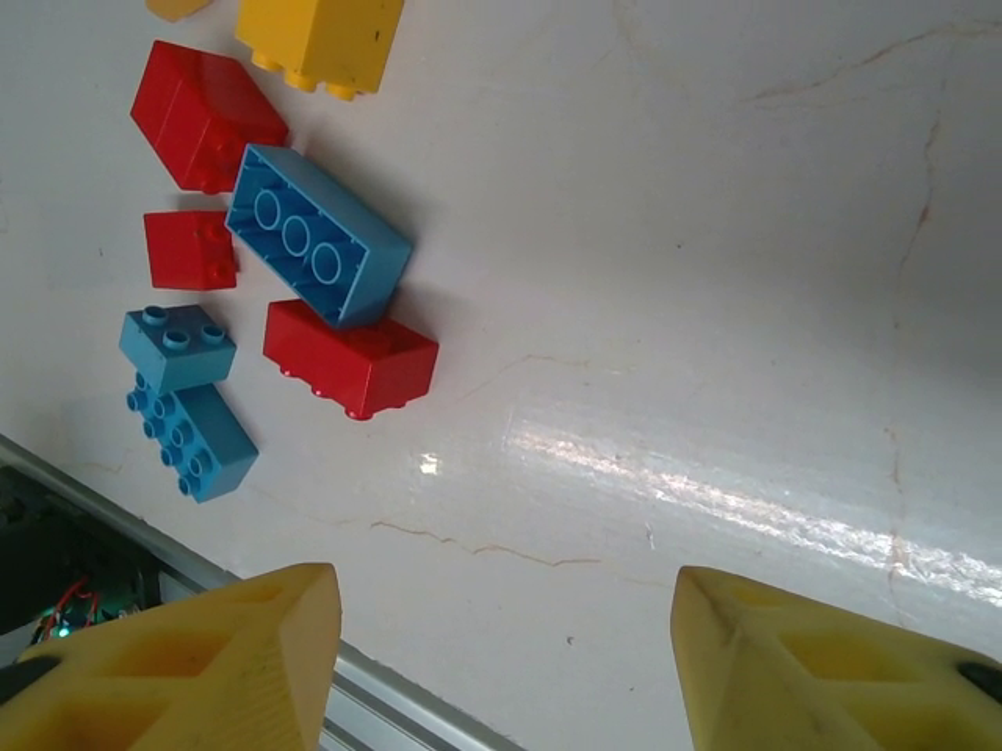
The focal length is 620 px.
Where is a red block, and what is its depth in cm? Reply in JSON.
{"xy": [199, 108], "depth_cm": 19.9}
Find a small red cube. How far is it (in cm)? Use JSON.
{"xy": [190, 243], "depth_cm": 24.3}
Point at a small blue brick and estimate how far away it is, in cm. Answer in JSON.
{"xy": [342, 258], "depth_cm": 18.9}
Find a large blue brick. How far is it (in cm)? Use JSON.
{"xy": [207, 446], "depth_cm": 26.0}
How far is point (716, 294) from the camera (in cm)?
15.3
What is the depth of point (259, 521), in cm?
28.3
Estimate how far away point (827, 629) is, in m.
0.071
